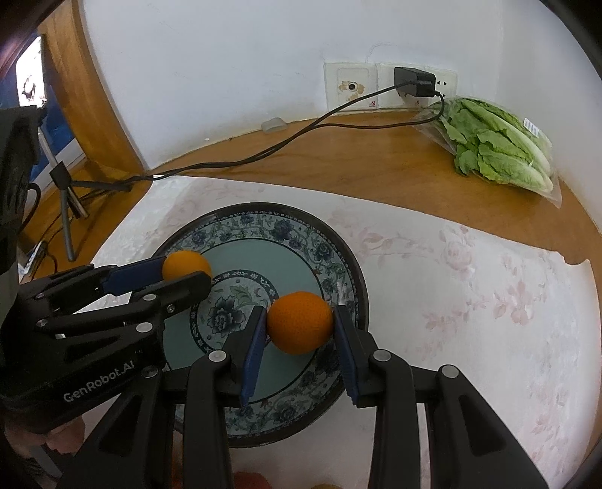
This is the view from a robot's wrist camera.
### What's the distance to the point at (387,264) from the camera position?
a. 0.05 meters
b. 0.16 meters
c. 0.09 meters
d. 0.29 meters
b. 0.16 meters

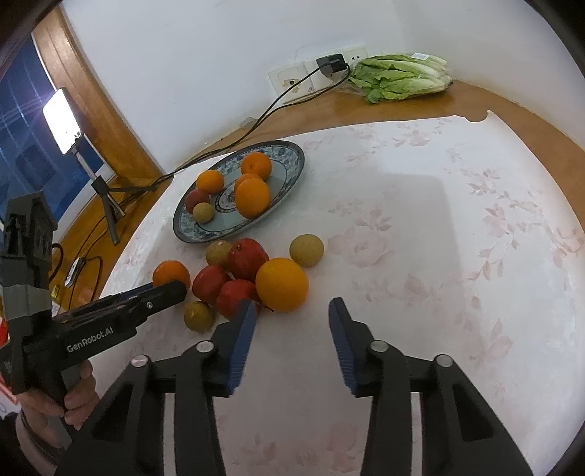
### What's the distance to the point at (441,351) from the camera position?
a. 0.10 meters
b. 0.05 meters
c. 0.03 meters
a. 0.10 meters

